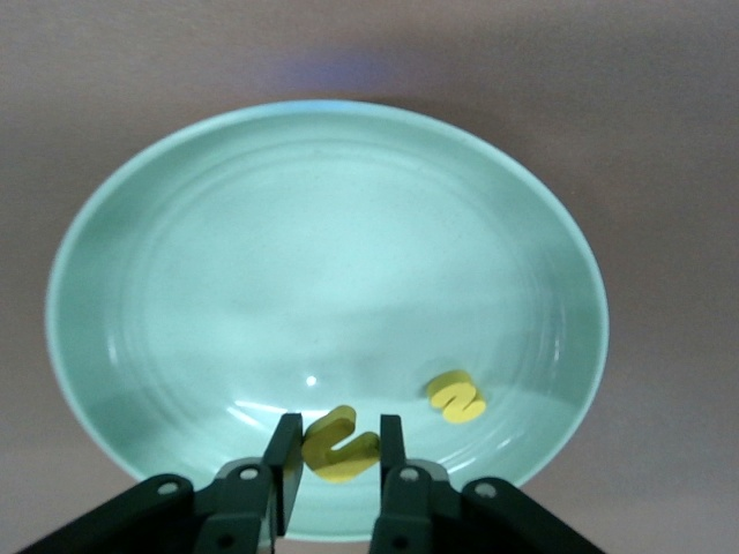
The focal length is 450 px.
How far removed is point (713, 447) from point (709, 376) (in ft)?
0.167

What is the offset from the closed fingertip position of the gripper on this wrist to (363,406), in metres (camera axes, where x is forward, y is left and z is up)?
(0.038, -0.007, 0.002)

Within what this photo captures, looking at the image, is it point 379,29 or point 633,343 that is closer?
point 379,29

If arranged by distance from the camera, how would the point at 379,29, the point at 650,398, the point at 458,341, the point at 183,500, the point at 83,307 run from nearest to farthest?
the point at 183,500 → the point at 379,29 → the point at 83,307 → the point at 458,341 → the point at 650,398

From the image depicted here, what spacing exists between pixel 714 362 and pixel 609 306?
0.210 ft

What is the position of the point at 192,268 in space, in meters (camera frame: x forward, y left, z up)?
(0.165, 0.067, 0.004)

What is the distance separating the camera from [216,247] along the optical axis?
0.527 ft

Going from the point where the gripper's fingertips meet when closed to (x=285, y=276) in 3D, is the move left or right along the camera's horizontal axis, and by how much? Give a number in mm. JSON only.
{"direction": "left", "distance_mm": 22}

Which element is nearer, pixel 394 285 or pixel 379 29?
pixel 379 29

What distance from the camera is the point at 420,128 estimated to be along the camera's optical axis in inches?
4.89

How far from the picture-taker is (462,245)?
0.162m

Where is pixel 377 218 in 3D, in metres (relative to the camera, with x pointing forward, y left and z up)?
(0.157, -0.002, 0.021)

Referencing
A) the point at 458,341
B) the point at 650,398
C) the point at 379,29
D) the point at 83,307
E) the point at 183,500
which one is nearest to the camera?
the point at 183,500

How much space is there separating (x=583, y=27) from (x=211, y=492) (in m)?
0.169

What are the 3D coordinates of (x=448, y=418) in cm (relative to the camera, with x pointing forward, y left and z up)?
(19.8, -3.4, -6.2)

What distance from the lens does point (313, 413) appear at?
20.3 cm

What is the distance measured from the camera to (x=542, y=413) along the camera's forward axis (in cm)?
18.8

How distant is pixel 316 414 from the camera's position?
0.666ft

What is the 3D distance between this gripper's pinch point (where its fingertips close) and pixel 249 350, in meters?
0.054

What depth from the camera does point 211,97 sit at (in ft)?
0.458

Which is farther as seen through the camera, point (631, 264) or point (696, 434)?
point (696, 434)

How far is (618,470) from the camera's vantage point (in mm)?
233

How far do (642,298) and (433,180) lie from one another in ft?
0.342

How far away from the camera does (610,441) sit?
0.728 ft

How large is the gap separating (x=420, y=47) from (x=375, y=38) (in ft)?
0.045

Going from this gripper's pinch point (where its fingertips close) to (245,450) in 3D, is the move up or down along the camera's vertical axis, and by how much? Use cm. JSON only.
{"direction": "down", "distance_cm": 2.1}

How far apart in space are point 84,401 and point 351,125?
5.63 inches
